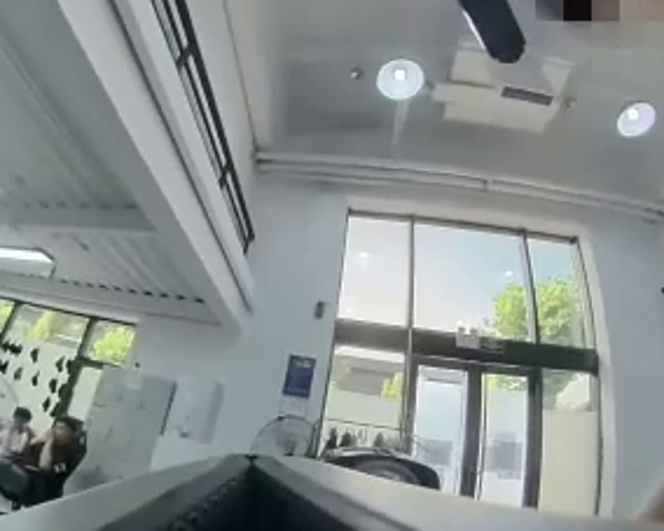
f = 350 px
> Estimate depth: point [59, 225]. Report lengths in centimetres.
approx. 238.3cm
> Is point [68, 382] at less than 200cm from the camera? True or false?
false
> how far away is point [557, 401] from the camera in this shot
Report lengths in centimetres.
approx. 420.1cm
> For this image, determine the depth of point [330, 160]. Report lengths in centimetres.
approx. 487.5cm
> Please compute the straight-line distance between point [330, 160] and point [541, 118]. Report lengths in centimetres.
approx. 285.4cm
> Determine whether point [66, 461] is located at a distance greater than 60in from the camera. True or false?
true
